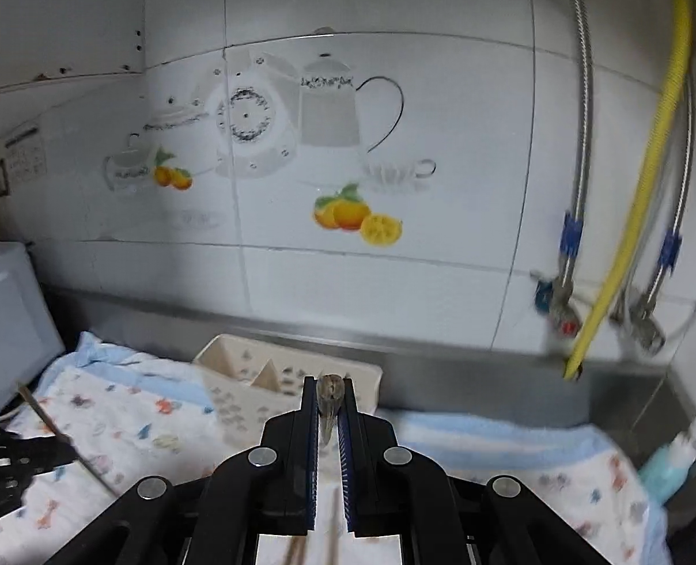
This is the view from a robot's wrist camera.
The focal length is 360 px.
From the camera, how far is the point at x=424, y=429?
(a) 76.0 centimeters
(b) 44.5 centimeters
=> b
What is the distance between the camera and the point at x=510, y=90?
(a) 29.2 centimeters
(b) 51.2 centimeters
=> a
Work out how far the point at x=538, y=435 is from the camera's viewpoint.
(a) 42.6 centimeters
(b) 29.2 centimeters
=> a
